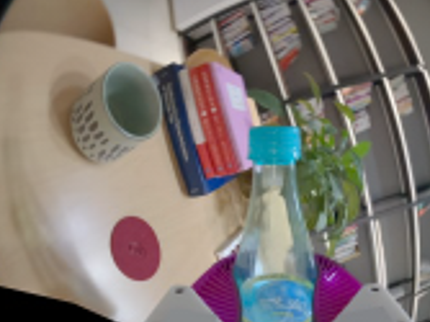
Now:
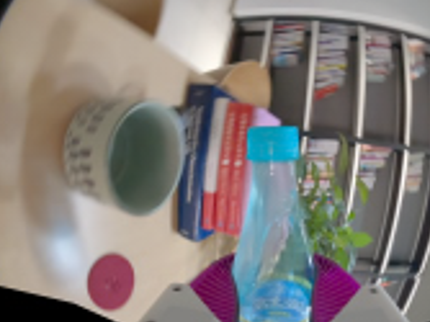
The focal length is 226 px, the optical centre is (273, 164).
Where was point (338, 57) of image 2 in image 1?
[286, 24]
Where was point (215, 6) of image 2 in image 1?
[157, 29]
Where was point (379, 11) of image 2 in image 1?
out of view
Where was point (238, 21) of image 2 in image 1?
[184, 34]
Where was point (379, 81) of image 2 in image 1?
[332, 28]
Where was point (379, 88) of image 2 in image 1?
[335, 35]
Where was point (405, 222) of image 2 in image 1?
[415, 145]
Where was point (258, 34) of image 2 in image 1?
[208, 37]
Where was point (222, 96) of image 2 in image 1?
[183, 69]
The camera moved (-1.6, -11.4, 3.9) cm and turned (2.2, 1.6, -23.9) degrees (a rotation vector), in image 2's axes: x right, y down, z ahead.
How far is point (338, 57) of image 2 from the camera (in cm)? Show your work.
Same point in image 1: (286, 24)
Lens distortion: too large to triangulate
Estimated depth: about 174.8 cm
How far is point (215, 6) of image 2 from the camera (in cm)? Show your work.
Same point in image 1: (157, 29)
Lens distortion: too large to triangulate
Estimated depth: about 150.8 cm
